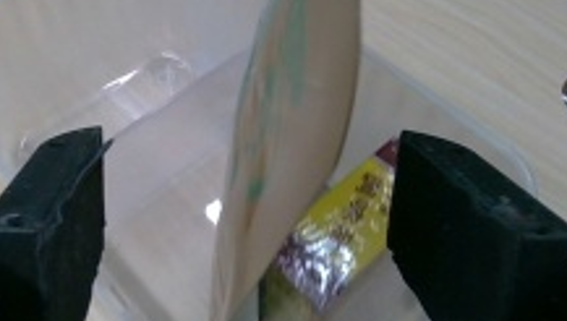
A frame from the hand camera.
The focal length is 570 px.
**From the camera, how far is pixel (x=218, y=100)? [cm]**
28.3 cm

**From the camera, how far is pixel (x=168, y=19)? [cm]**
33.2 cm

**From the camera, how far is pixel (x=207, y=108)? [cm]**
28.0 cm

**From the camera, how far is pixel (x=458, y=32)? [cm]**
38.7 cm

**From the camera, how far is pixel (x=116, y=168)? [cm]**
25.3 cm

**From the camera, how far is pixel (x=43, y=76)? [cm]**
29.9 cm

